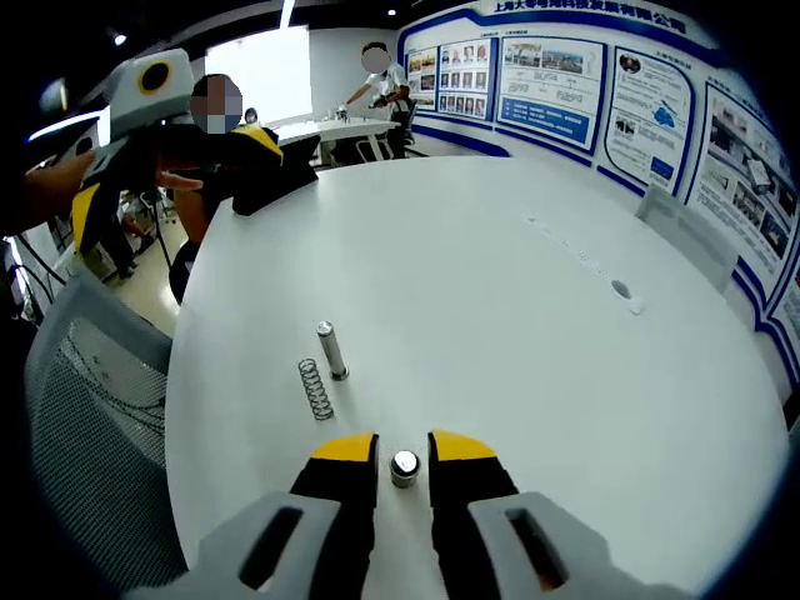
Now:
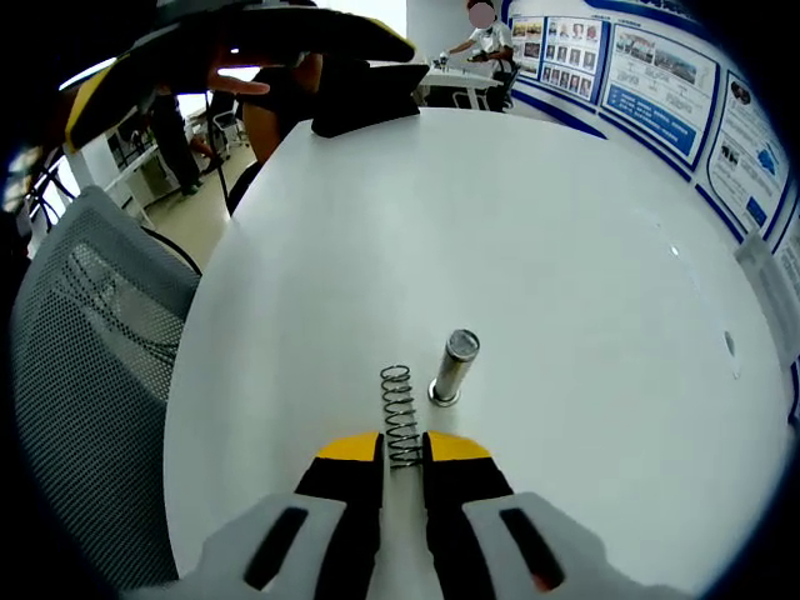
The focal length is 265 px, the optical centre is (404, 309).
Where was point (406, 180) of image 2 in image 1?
[310, 244]
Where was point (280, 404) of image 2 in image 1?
[248, 406]
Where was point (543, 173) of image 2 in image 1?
[420, 209]
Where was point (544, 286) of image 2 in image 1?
[412, 296]
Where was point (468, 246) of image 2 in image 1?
[355, 283]
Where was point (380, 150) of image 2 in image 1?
[289, 221]
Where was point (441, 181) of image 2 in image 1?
[336, 239]
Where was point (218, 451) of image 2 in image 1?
[210, 450]
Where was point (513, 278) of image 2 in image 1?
[388, 296]
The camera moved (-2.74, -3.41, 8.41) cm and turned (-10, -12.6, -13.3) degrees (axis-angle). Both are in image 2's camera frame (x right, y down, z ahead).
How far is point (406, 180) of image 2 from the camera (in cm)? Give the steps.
Match in image 1: (310, 244)
Lens distortion: too large to triangulate
Depth by eye ≈ 26.1 cm
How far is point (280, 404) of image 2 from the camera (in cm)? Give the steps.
Match in image 1: (248, 406)
Lens distortion: too large to triangulate
Depth by eye ≈ 13.0 cm
